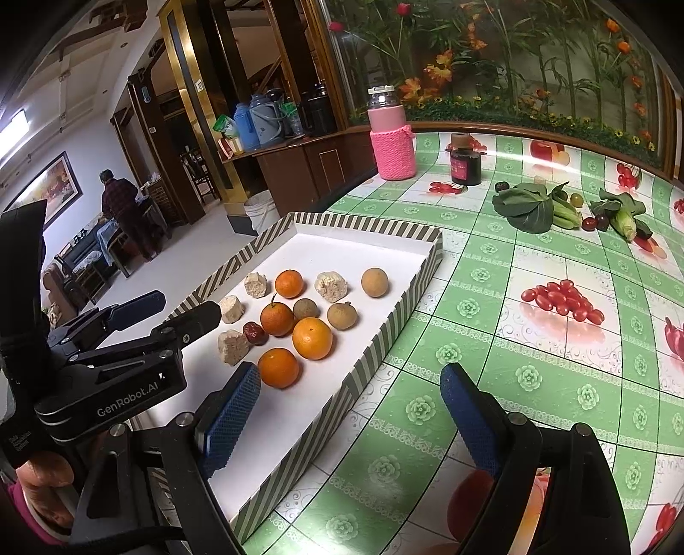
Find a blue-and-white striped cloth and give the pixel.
no blue-and-white striped cloth in view
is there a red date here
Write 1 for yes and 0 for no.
1
